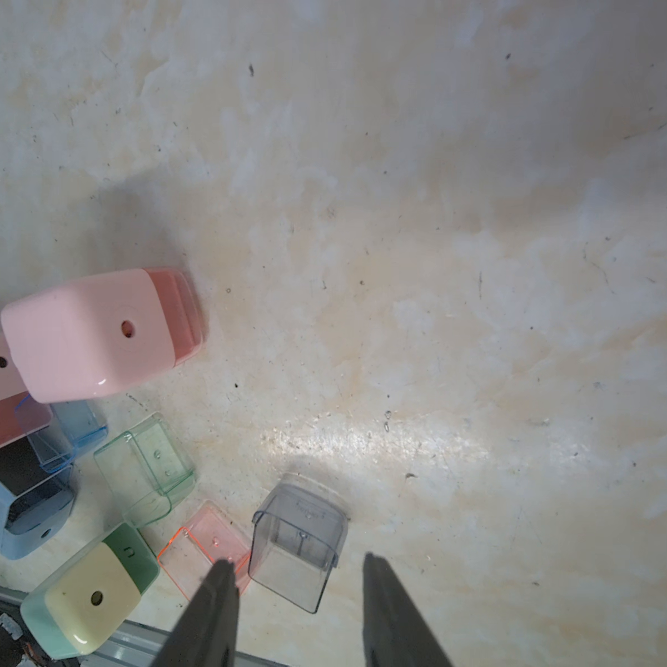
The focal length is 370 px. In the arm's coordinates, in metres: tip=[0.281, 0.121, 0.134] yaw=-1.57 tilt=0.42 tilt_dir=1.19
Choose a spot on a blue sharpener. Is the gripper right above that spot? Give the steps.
Blue sharpener: at (19, 508)
Where the gripper would land: (392, 387)
Gap right in the picture ~ -0.287 m
Gap up in the picture ~ -0.130 m
Picture right, in the arm's axes = (cos(yaw), sin(yaw)) = (cos(-1.57), sin(-1.57)) = (0.001, -1.000)
Picture up, in the arm's axes = (-sin(yaw), cos(yaw)) = (1.000, 0.001)
Move = gap right * picture right + gap up * picture up = -0.287 * (0.001, -1.000) + (-0.130) * (1.000, 0.001) = (-0.130, 0.287) m
New position = tip + move = (0.281, 0.121) + (-0.130, 0.287) = (0.151, 0.408) m
Length of the move = sqrt((-0.130)**2 + 0.287**2) = 0.315 m
Lined up (within 0.02 m)? 0.315 >= 0.02, so no
